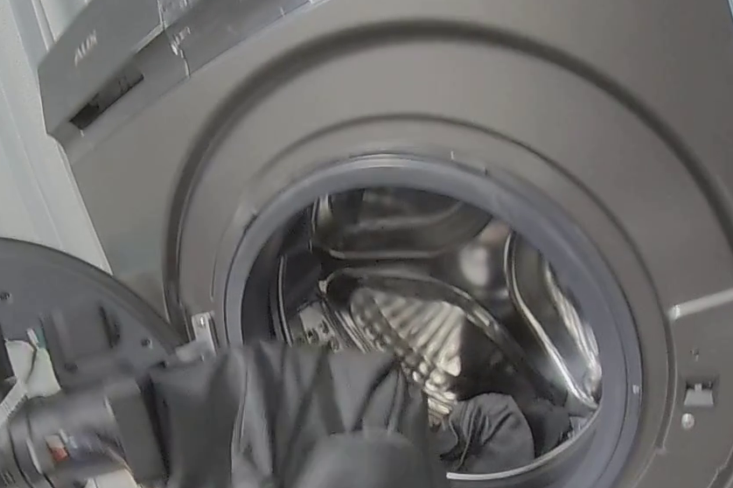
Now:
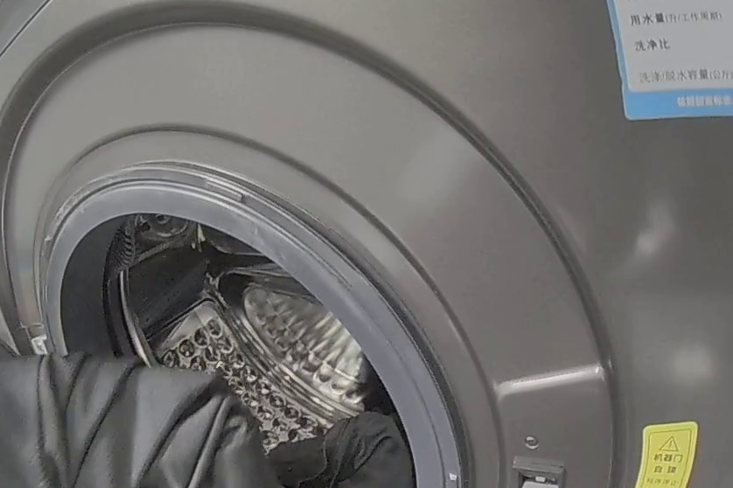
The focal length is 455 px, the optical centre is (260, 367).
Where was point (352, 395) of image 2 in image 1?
[444, 390]
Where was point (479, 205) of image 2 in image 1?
[663, 177]
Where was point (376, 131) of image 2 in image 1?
[593, 125]
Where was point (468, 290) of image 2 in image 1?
[651, 238]
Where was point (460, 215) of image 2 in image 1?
[649, 184]
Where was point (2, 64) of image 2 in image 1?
[235, 54]
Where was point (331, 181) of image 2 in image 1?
[554, 160]
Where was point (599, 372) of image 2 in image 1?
out of view
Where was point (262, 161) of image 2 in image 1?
[497, 144]
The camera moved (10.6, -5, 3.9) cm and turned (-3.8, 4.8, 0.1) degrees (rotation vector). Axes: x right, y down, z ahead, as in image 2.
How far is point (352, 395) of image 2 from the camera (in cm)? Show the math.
Same point in image 1: (444, 390)
Lens distortion: too large to triangulate
Estimated depth ≈ 65.7 cm
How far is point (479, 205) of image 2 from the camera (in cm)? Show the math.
Same point in image 1: (663, 177)
Lens distortion: too large to triangulate
Estimated depth ≈ 13.1 cm
